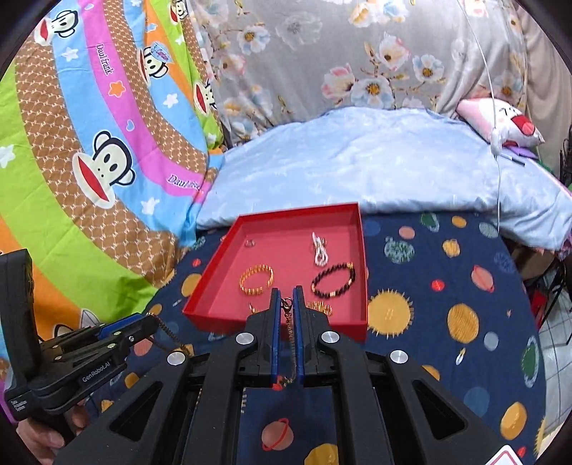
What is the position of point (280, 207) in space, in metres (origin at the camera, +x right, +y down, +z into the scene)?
(-0.014, -0.071, 0.468)

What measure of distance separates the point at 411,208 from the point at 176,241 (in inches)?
20.30

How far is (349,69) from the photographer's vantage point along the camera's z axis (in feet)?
2.616

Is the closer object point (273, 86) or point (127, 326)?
point (127, 326)

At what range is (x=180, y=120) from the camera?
68.6 cm

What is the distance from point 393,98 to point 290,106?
0.546 meters

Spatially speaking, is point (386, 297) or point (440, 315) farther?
point (386, 297)

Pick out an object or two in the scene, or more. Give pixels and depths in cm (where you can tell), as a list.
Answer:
- red tray [286, 213]: 42.9 cm
- floral pillow [358, 54]
- dark bead bracelet [333, 281]
- gold bracelet [256, 280]
- thin gold chain necklace [290, 324]

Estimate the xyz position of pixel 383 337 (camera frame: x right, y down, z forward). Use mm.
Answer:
(117, 117, 233)

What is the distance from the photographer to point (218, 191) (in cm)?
61.8

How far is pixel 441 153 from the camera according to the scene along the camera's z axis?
20.76 inches

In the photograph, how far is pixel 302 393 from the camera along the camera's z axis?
0.205 meters

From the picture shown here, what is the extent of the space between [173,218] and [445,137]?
0.985m

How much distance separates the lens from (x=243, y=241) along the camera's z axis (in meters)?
0.463

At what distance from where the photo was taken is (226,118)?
1016 millimetres

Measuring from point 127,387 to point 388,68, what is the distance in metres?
1.389

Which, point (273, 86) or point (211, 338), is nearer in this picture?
point (211, 338)

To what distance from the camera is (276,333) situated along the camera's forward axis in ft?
0.271
